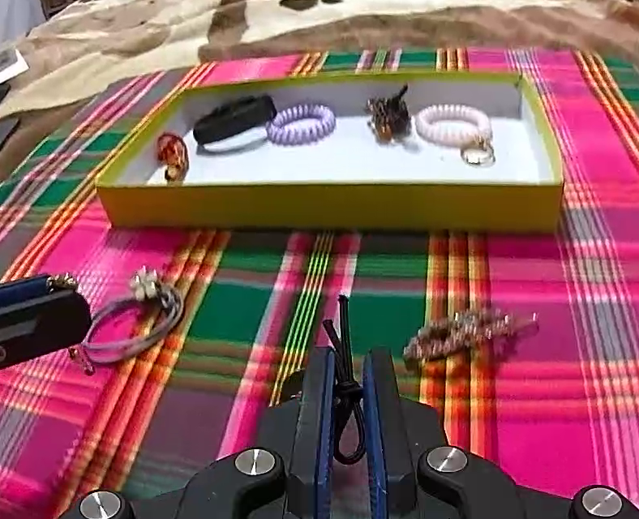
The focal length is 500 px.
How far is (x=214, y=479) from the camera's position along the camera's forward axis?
72 mm

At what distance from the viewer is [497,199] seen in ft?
0.796

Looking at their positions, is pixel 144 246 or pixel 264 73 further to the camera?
pixel 264 73

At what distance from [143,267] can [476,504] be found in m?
0.252

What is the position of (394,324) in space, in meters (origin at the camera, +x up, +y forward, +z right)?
(-0.030, 0.224, 0.034)

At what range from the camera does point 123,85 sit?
0.530m

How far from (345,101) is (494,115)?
0.116m

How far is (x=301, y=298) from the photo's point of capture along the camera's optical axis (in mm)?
244

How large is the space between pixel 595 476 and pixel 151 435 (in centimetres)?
17.9

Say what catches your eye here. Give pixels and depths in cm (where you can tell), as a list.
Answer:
- flower [132, 322]: 24.7 cm
- sparkly brooch [465, 330]: 20.3 cm
- yellow-walled tray [331, 206]: 26.7 cm
- black elastic hair tie [347, 407]

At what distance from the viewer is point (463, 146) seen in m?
0.319

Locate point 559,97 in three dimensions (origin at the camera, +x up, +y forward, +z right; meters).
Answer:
(0.134, 0.366, 0.200)

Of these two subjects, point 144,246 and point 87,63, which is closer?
point 144,246

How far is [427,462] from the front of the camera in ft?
0.245

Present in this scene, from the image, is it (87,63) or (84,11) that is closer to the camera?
(87,63)

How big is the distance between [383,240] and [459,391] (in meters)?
0.100

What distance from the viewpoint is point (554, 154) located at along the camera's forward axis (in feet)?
0.835

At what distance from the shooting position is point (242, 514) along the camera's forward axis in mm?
67
